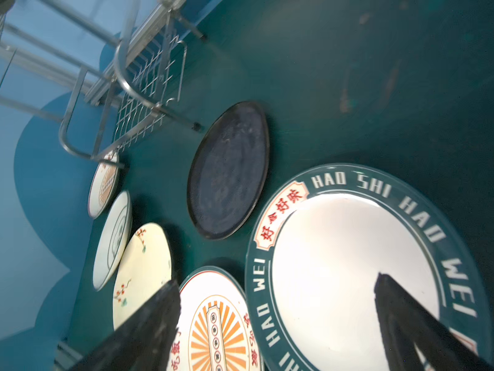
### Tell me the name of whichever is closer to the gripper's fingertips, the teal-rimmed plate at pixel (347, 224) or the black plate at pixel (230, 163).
the teal-rimmed plate

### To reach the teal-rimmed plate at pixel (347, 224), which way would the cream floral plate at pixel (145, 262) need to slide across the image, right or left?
right

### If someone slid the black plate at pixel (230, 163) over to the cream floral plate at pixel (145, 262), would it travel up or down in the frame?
down

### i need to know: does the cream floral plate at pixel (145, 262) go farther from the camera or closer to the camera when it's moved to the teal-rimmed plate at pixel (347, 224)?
closer

